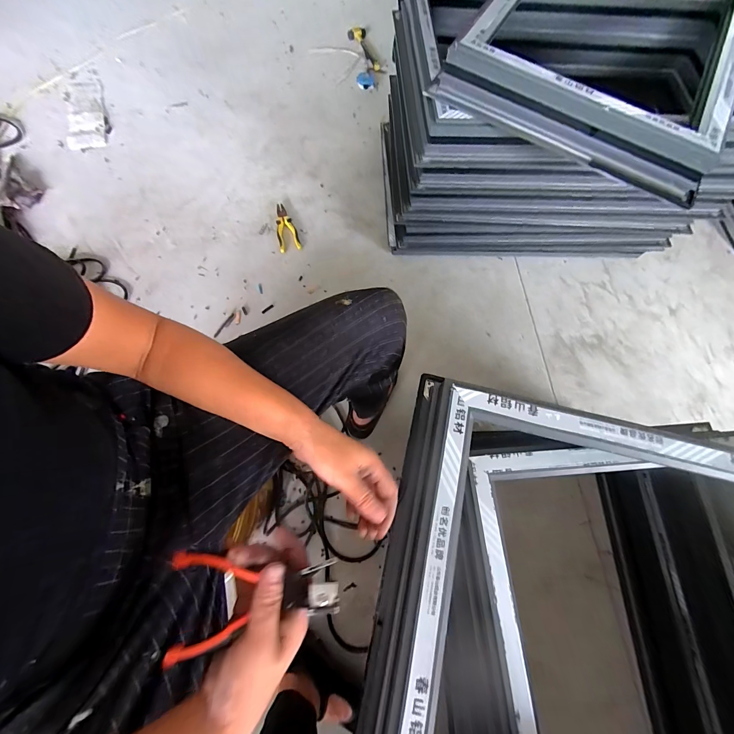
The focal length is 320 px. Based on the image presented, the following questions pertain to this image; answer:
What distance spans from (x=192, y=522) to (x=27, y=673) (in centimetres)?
15.8

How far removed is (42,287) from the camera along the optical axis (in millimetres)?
235

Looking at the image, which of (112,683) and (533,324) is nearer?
(112,683)

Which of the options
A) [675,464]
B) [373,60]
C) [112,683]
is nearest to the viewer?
[112,683]

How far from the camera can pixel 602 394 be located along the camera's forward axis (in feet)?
3.15

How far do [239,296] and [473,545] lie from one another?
90.3 cm

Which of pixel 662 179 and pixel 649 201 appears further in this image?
pixel 649 201

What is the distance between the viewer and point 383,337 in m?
0.46

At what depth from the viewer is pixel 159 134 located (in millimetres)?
1116

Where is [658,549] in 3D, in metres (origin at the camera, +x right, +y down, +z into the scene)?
(0.640, 0.402, 0.710)

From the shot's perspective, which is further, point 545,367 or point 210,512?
point 545,367

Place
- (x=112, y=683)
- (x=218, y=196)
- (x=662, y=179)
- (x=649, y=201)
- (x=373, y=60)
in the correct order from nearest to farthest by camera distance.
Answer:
(x=112, y=683) → (x=662, y=179) → (x=649, y=201) → (x=218, y=196) → (x=373, y=60)

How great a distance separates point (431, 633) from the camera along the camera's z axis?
0.37m

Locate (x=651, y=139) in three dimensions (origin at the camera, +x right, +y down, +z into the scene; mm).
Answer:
(499, -400, 569)

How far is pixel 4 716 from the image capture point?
278 mm

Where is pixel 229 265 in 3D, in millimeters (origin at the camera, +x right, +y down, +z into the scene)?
(-445, -329, 1048)

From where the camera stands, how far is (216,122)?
122.1 centimetres

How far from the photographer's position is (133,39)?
3.967ft

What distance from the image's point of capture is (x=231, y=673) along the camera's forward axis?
248 mm

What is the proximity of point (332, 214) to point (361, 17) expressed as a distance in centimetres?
108.0

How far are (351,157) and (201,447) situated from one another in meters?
1.30

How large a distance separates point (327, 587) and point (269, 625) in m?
0.05

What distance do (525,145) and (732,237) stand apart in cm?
113.3
